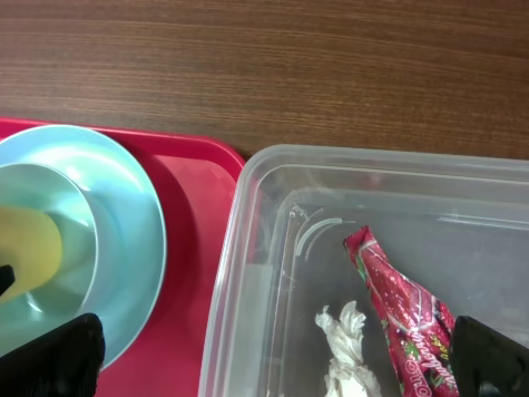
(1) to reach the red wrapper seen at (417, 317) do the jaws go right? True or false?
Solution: true
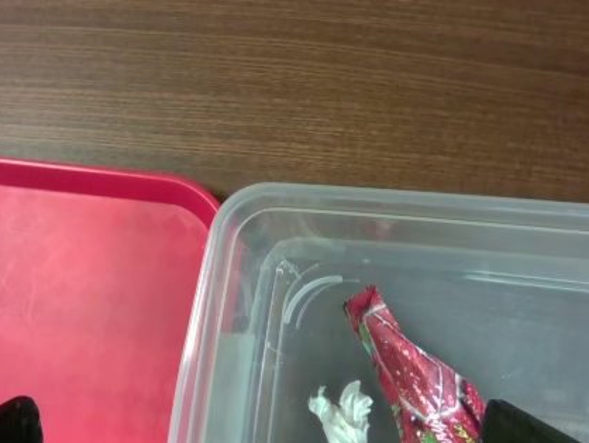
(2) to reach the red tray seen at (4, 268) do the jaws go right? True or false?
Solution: false
